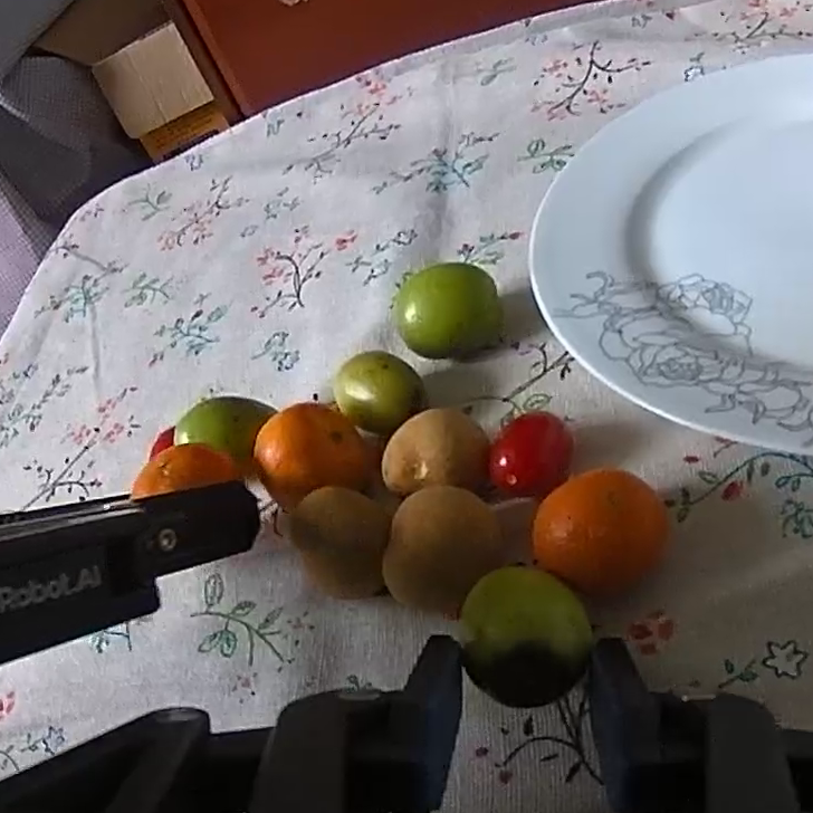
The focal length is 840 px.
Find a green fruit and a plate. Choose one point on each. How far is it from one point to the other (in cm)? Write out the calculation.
Green fruit: at (526, 649), depth ≈ 13.9 cm
Plate: at (756, 213), depth ≈ 25.7 cm
Difference in the image plane ≈ 13.6 cm
Depth difference = 25.7 - 13.9 = 11.8 cm
Straight-line distance = √(difference in the image plane² + depth difference²) = √(13.6² + 11.8²) = 18.0 cm
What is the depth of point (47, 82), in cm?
50.1
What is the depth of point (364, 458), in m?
0.223
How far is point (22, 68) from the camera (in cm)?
48.8
